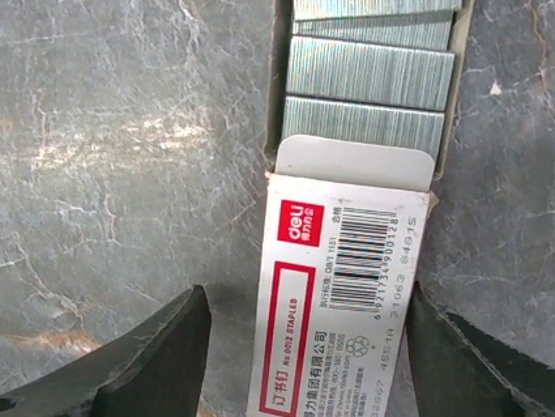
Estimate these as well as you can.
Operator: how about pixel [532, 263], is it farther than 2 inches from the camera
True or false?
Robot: True.
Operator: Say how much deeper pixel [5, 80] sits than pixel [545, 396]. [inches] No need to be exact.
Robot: The front-to-back separation from pixel [545, 396] back to pixel [5, 80] is 3 inches.
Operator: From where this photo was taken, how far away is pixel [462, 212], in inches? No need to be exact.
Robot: The distance between the lens and pixel [462, 212] is 6 inches.
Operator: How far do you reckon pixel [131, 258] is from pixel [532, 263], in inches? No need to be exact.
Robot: Measured in 3D, the distance from pixel [131, 258] to pixel [532, 263] is 4 inches.
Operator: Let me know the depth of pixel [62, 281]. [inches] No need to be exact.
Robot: In this image, the depth of pixel [62, 281] is roughly 6 inches.
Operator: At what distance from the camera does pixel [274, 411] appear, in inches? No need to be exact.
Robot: From the viewpoint of this photo, pixel [274, 411] is 6 inches away.
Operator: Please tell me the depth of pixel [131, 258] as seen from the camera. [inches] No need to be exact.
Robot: From the viewpoint of this photo, pixel [131, 258] is 6 inches away.
